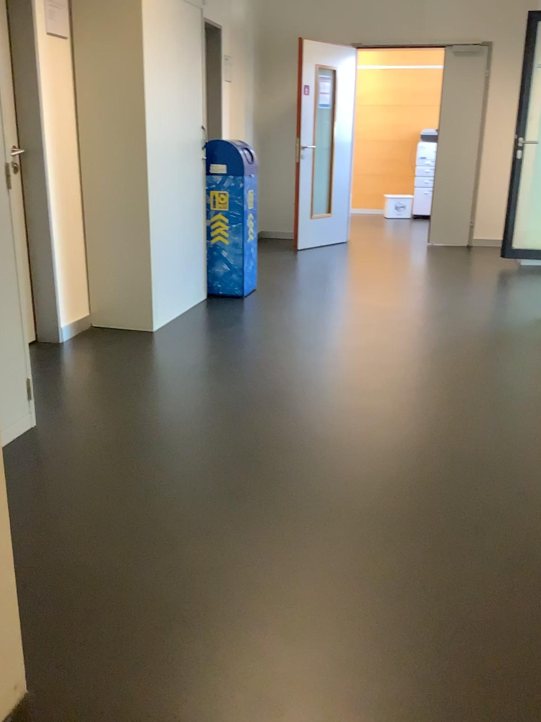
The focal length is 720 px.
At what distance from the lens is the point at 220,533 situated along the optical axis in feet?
6.90

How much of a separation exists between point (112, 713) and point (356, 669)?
524mm

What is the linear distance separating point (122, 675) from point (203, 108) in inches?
163

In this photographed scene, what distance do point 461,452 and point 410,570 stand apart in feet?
2.82

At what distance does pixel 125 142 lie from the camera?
13.1 feet

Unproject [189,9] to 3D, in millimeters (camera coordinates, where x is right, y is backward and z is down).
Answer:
(-491, -4432, -2137)

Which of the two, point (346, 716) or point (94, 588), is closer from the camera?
point (346, 716)

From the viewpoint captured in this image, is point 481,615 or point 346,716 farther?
point 481,615

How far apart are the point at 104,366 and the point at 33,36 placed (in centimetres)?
170

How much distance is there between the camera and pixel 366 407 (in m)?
3.10

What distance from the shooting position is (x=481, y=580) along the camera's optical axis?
1.89 metres

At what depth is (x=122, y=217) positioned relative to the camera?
4132 mm

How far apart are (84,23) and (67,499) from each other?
2.78 meters

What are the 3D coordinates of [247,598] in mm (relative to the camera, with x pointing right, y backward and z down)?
(-57, -1804, 594)

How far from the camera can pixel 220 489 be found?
7.78 feet

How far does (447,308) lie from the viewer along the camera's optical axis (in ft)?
15.9

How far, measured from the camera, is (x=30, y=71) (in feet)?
12.0

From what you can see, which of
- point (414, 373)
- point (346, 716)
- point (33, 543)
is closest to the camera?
point (346, 716)

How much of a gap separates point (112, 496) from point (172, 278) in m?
2.37

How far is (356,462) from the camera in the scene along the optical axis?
259 cm

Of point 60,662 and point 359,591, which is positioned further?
point 359,591

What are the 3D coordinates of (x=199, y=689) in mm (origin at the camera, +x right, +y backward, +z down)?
(-147, -1497, 685)

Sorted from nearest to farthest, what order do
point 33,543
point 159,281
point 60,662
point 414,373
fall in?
point 60,662 → point 33,543 → point 414,373 → point 159,281
